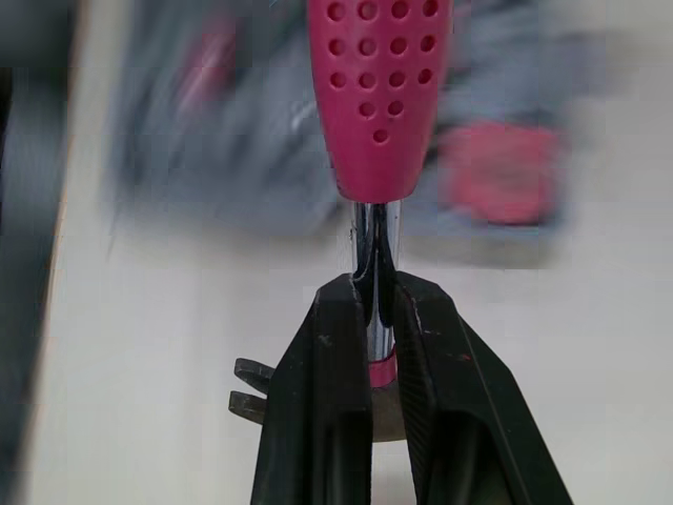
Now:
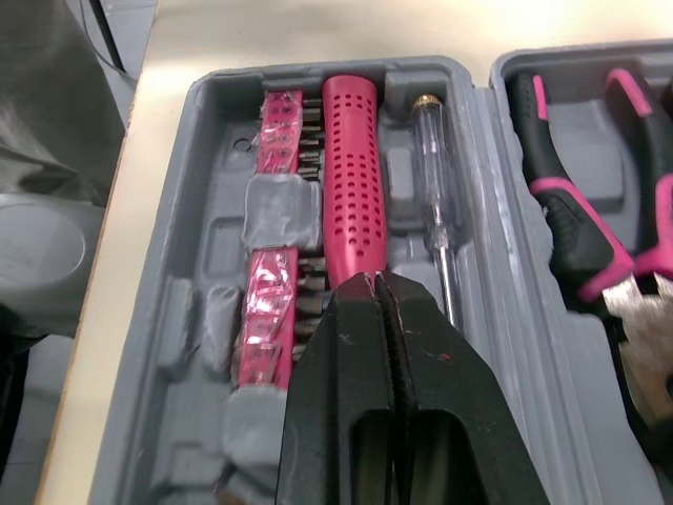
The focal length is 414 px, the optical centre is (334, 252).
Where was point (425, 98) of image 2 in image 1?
out of view
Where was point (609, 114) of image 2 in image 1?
out of view
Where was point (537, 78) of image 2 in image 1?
out of view
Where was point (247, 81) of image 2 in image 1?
out of view
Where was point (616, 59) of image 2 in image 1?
out of view
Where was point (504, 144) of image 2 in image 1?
out of view
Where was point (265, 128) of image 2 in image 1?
out of view
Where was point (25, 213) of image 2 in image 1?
out of view
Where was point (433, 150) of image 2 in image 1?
out of view
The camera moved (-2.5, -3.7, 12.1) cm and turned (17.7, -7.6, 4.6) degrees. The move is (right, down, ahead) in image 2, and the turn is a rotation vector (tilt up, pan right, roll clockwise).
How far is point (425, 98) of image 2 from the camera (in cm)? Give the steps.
In image 1: out of view, so can't triangulate
Depth by eye ≈ 16.9 cm
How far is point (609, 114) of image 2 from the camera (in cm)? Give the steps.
In image 1: out of view, so can't triangulate
Depth by eye ≈ 16.3 cm
